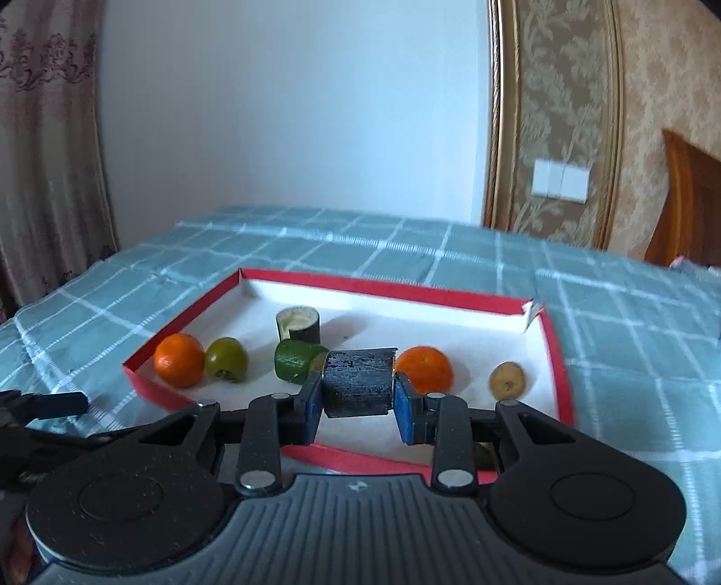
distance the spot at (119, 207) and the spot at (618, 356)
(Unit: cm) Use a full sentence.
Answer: In the real scene, the spot at (119, 207) and the spot at (618, 356) are separated by 136.7 centimeters, point to point.
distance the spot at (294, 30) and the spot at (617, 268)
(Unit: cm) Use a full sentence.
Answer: From the spot at (294, 30) to the spot at (617, 268) it is 93.9 centimeters.
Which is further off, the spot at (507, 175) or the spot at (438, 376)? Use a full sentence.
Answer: From the camera's viewpoint, the farther of the spot at (507, 175) and the spot at (438, 376) is the spot at (507, 175).
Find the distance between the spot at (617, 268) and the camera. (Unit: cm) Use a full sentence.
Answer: The image puts the spot at (617, 268) at a depth of 45.8 centimeters.
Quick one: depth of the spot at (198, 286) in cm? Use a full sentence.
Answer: The spot at (198, 286) sits 40.0 centimeters from the camera.
